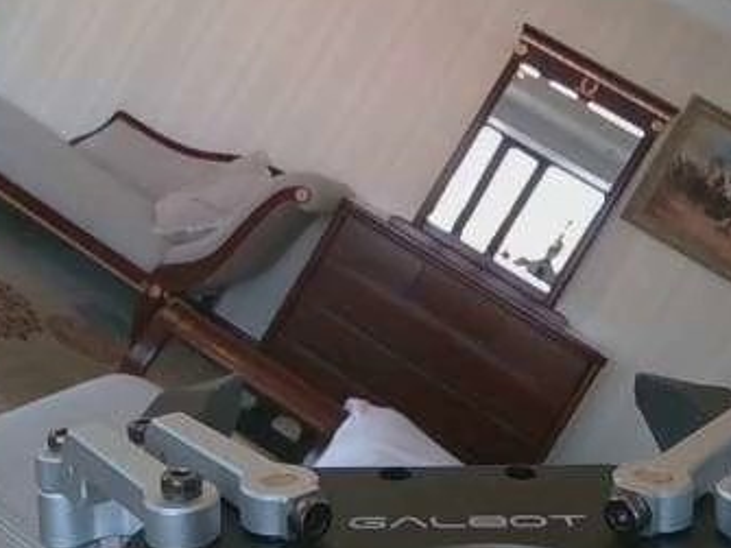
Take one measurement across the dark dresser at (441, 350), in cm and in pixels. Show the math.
Actual size ≈ 112.9 cm
Edge pixels: (304, 271), (565, 422)
Size in the image = √((565 − 304)² + (422 − 271)²) = 302 px
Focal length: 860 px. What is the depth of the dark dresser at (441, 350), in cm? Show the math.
Distance = focal length × actual size ÷ size in the image = 860 × 112.9 ÷ 302 = 321.5 cm
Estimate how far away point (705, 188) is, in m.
3.61
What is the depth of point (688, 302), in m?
3.61
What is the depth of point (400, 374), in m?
3.27
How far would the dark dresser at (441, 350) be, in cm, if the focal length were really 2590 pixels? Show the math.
Distance = focal length × actual size ÷ size in the image = 2590 × 112.9 ÷ 302 = 968.2 cm
